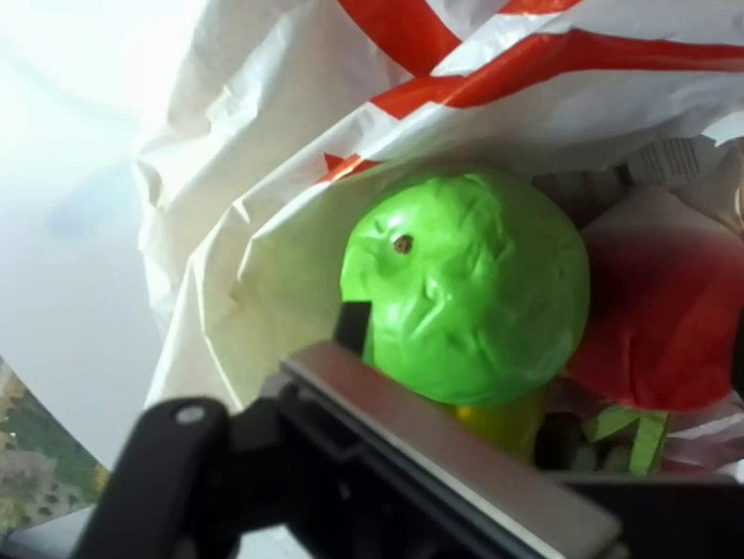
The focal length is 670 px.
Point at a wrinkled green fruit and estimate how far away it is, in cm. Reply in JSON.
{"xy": [465, 254], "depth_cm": 18.3}
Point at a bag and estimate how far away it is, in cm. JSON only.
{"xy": [525, 33], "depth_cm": 16.8}
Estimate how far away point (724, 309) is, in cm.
22.3
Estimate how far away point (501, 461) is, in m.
0.087
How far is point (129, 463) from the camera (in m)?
0.089
